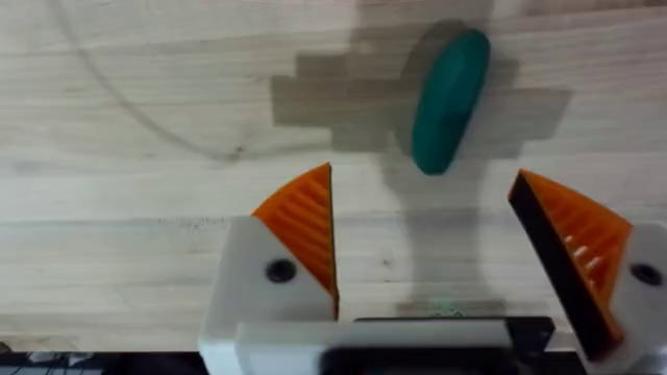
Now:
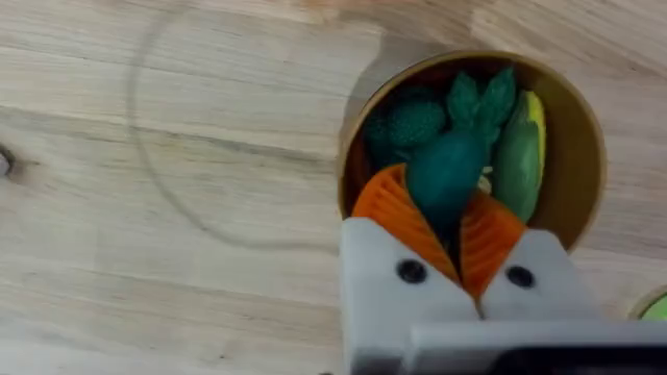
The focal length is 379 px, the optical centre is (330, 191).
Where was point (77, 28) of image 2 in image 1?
out of view
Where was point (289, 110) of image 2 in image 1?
out of view
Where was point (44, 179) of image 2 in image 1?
out of view
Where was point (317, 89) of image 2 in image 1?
out of view
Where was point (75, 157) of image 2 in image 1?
out of view
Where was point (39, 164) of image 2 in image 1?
out of view
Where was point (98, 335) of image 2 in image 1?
[63, 124]
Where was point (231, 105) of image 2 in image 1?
out of view
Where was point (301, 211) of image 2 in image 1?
out of view
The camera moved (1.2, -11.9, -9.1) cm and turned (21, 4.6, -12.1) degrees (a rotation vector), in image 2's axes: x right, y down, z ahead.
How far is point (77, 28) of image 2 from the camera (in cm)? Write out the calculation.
Match in image 1: out of view, so can't triangulate
Depth by eye ≈ 29.3 cm
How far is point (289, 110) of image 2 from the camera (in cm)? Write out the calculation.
Match in image 1: out of view, so can't triangulate
Depth by eye ≈ 29.7 cm
